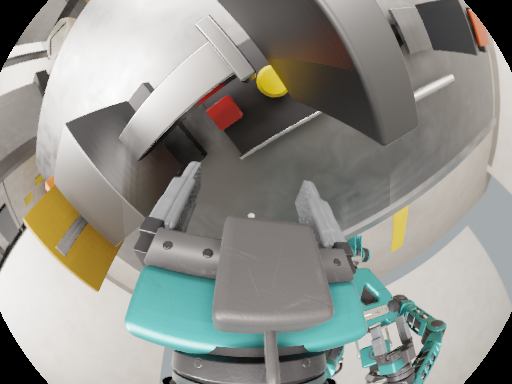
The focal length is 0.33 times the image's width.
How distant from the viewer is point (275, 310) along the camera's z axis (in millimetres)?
32

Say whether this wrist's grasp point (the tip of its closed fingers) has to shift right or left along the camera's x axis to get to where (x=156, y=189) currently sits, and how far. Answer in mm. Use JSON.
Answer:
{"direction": "left", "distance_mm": 94}

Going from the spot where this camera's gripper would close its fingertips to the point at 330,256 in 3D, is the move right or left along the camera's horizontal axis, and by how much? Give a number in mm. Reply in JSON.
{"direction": "right", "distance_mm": 41}

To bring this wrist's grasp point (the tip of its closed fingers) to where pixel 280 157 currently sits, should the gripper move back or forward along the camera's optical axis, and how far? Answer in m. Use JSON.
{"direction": "forward", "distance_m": 0.112}

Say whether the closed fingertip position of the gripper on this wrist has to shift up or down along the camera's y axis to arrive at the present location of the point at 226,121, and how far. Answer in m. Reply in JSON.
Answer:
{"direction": "up", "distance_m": 0.076}

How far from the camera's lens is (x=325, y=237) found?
100mm

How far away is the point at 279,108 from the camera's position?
19.8cm

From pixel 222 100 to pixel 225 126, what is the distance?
0.105 ft

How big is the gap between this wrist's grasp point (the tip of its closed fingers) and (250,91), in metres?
0.12

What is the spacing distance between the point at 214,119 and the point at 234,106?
2.8 centimetres

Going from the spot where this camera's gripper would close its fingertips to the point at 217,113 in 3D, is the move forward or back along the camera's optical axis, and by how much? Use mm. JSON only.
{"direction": "forward", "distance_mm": 23}

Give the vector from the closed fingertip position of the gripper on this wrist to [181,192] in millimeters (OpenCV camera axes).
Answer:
(-46, 8, -51)

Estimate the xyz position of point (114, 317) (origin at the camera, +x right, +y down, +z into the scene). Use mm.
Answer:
(-3549, 3148, 2353)

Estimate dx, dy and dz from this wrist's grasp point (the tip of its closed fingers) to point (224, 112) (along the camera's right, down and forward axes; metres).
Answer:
(-0.032, -0.085, 0.023)

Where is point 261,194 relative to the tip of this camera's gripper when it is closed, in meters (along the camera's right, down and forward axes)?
(0.014, 0.012, 0.154)

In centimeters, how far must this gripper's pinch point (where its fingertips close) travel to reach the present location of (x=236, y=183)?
14.3

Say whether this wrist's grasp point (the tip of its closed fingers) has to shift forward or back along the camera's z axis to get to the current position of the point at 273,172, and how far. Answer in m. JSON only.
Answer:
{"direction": "forward", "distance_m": 0.128}

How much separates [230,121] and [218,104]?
0.03 metres

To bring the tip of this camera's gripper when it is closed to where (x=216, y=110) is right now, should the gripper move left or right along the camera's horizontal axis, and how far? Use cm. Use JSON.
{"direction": "left", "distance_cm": 4.2}

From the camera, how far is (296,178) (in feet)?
0.96
